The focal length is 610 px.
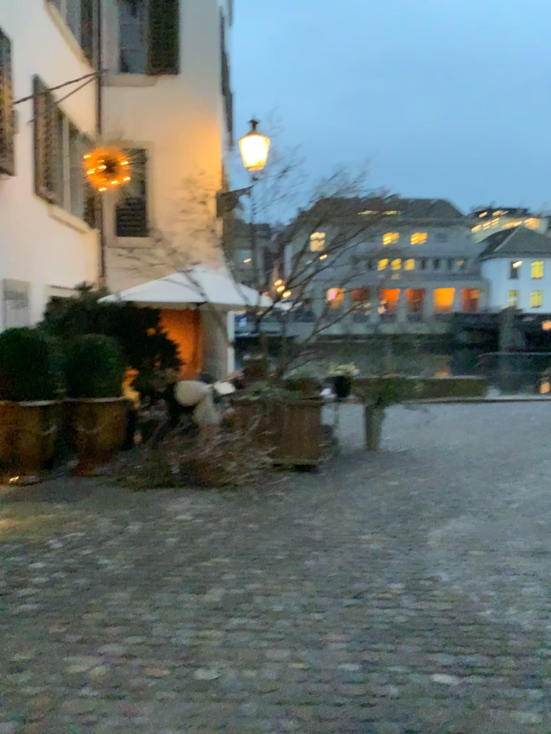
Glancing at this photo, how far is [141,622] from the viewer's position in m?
2.80

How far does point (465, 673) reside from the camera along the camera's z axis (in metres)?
2.46

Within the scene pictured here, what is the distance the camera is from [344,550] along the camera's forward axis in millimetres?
3914

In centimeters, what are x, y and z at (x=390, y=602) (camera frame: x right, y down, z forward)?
(60, 125, 313)

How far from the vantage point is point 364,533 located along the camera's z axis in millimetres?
4277

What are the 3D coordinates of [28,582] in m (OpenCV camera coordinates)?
(-1.29, 1.17, 3.19)

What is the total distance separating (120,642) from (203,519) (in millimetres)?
1915

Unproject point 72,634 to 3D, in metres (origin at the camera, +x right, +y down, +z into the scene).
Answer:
(-0.88, 1.19, 2.65)

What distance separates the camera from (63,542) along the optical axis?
3857 mm

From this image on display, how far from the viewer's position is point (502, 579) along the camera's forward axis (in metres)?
3.48

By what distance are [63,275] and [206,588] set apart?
1.77 meters

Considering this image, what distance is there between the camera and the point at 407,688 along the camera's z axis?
2326mm

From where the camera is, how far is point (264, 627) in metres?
2.80

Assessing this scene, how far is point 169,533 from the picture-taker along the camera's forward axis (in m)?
4.13
